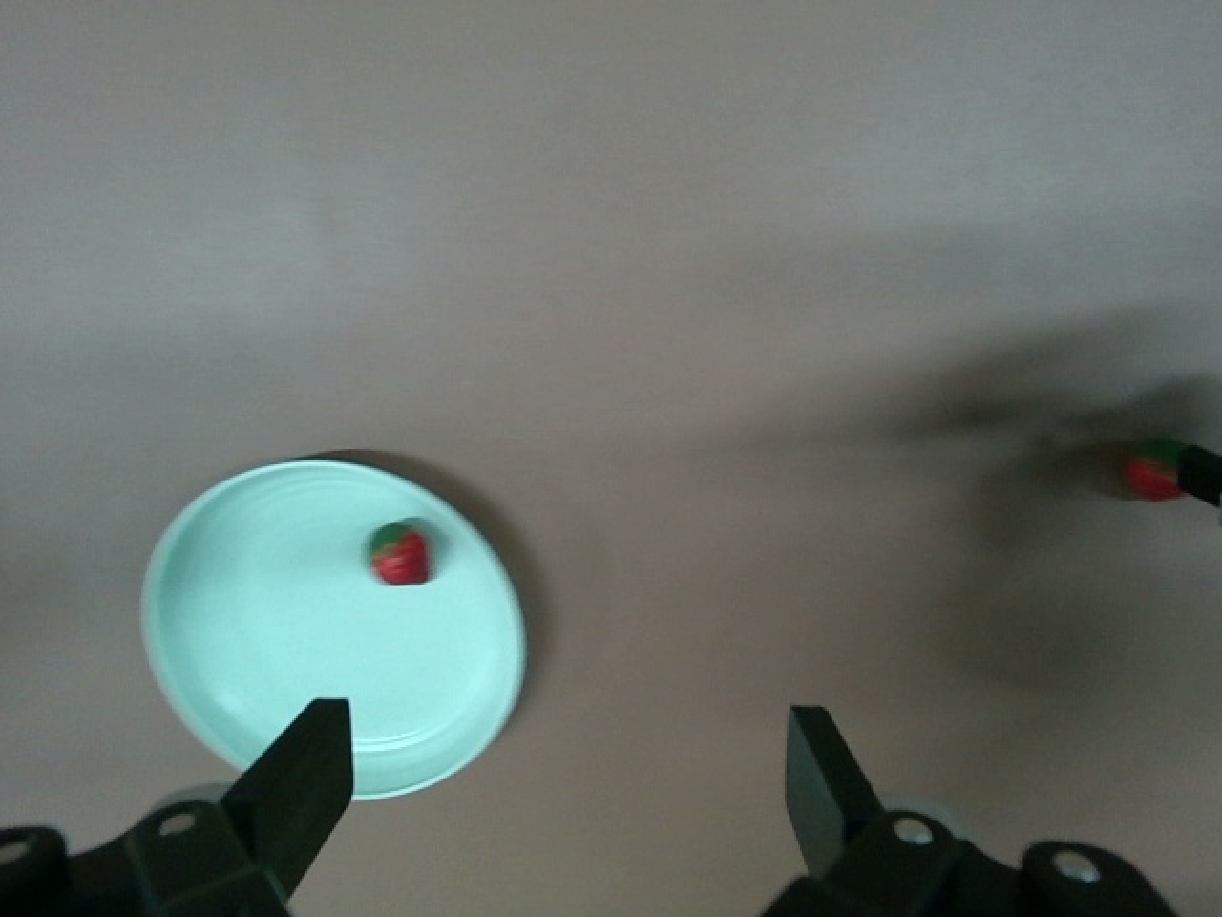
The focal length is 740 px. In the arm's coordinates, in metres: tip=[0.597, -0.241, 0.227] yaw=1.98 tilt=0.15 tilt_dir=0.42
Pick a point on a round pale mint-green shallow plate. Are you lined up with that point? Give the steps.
Round pale mint-green shallow plate: at (270, 612)
Spot straight below the gripper: (595, 481)
Gap right in the image ≈ -0.183 m
Gap up in the image ≈ -0.071 m
Image right, in the arm's axes = (cos(yaw), sin(yaw)) = (cos(1.98), sin(1.98)) = (-0.398, 0.917)
Image up, in the arm's axes = (-sin(yaw), cos(yaw)) = (-0.917, -0.398)
Move = gap right × image right + gap up × image up = -0.183 × (-0.398, 0.917) + (-0.071) × (-0.917, -0.398) = (0.138, -0.140) m
New position = tip + move = (0.597, -0.241) + (0.138, -0.140) = (0.735, -0.381) m
Length of the move = √(0.138² + (-0.140)²) = 0.197 m
Lined up (within 0.02 m)? 0.197 ≥ 0.02, so no
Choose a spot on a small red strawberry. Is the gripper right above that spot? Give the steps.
Small red strawberry: at (396, 545)
Spot straight below the gripper: (595, 481)
Gap right in the image ≈ -0.101 m
Gap up in the image ≈ -0.024 m
Image right, in the arm's axes = (cos(yaw), sin(yaw)) = (cos(1.98), sin(1.98)) = (-0.398, 0.917)
Image up, in the arm's axes = (-sin(yaw), cos(yaw)) = (-0.917, -0.398)
Move = gap right × image right + gap up × image up = -0.101 × (-0.398, 0.917) + (-0.024) × (-0.917, -0.398) = (0.062, -0.083) m
New position = tip + move = (0.597, -0.241) + (0.062, -0.083) = (0.659, -0.324) m
Length of the move = √(0.062² + (-0.083)²) = 0.104 m
Lined up (within 0.02 m)? 0.104 ≥ 0.02, so no
